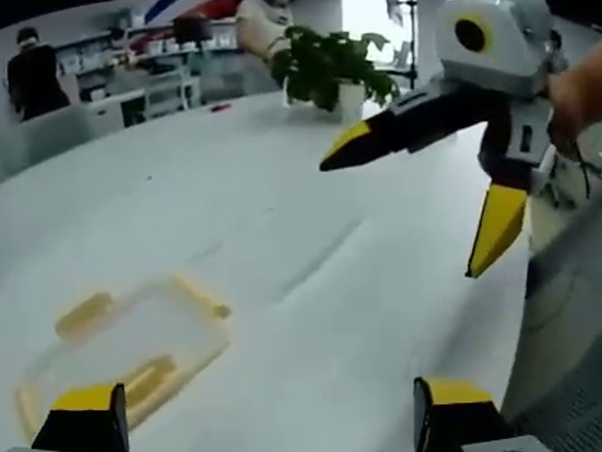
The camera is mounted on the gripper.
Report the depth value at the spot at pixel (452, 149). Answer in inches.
26.5 in
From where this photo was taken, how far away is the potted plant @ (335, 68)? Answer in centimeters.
74.4 cm
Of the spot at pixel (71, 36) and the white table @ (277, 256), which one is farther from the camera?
the spot at pixel (71, 36)
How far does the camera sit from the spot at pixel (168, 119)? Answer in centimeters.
103.9 cm
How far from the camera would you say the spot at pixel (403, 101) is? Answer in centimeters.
22.1 cm
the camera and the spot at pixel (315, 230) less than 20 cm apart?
no
